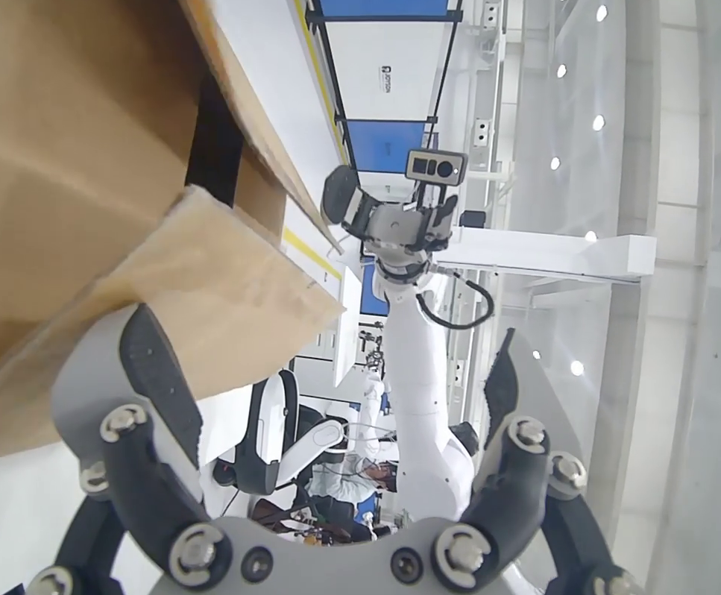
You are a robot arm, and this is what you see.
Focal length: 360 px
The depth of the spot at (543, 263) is 568 cm.
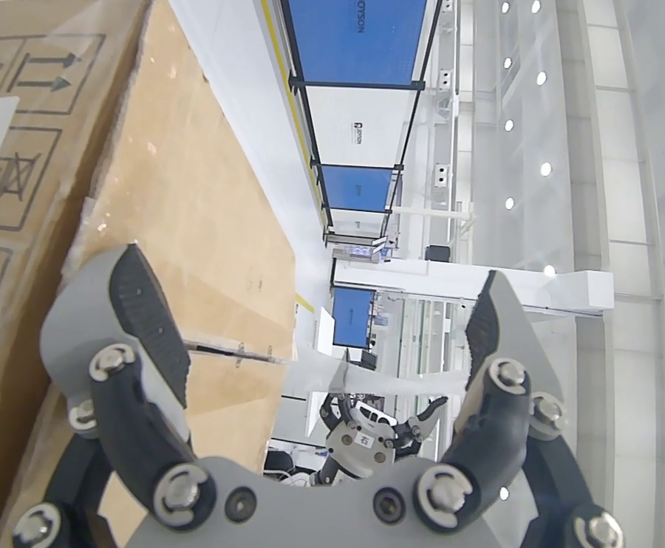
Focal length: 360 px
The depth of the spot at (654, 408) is 477 cm.
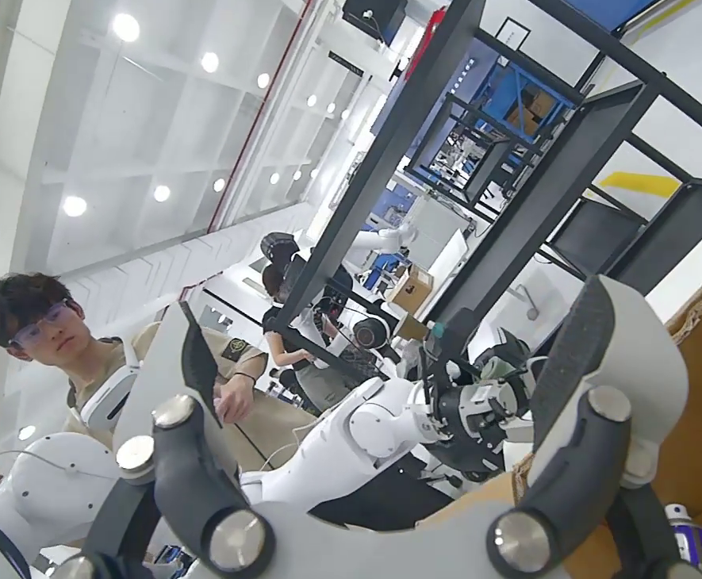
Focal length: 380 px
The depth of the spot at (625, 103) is 57 cm.
